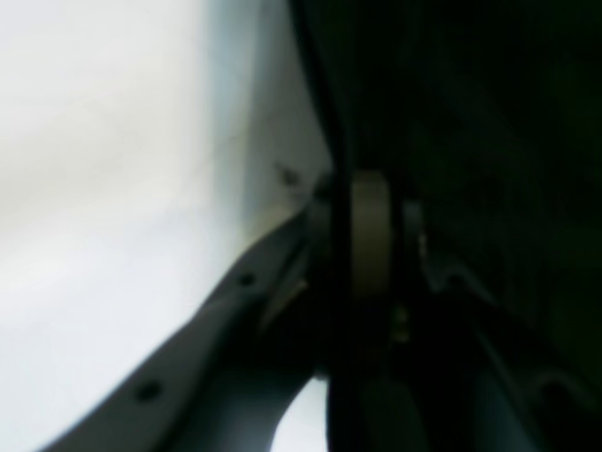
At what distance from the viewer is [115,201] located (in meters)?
0.11

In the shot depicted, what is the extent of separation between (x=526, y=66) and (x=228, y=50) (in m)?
0.07

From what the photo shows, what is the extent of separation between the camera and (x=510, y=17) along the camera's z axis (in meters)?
0.11

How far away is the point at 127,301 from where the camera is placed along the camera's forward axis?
0.11 metres

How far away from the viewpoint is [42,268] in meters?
0.11

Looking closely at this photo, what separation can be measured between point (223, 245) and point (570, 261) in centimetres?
9.2

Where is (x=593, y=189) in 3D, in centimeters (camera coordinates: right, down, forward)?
(8.0, -1.0, 12.3)

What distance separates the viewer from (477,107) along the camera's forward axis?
0.376 ft

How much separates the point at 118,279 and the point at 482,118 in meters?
0.09

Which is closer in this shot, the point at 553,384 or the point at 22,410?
the point at 553,384

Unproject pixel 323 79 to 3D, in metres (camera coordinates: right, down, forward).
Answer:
(0.005, -0.033, 0.109)

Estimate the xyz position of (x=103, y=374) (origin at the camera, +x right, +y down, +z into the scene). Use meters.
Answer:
(-0.042, 0.032, 0.109)

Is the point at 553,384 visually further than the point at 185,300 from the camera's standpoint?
No

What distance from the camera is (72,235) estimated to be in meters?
0.11

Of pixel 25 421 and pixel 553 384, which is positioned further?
pixel 25 421

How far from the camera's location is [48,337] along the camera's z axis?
10.7 cm

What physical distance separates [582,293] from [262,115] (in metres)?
0.10

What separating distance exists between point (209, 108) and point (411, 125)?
0.151 feet

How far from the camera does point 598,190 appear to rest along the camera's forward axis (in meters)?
0.12

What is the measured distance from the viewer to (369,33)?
107 mm

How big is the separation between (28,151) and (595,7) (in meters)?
0.14
